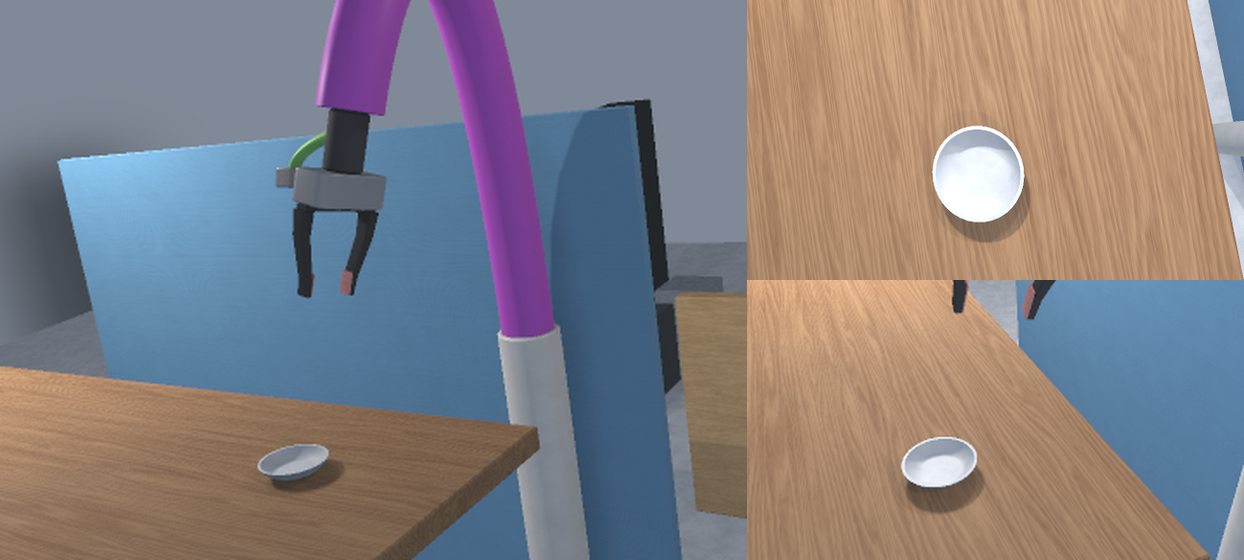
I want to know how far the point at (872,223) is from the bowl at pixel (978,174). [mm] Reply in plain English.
In the real scene, the point at (872,223) and the bowl at pixel (978,174) are separated by 123 millimeters, point to point.

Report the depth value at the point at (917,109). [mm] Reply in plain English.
The estimated depth of the point at (917,109) from the camera is 339 millimeters.

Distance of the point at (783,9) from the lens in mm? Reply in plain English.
The point at (783,9) is at a depth of 379 millimeters.

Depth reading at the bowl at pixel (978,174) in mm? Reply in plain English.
Measured from the camera, the bowl at pixel (978,174) is 320 millimeters away.

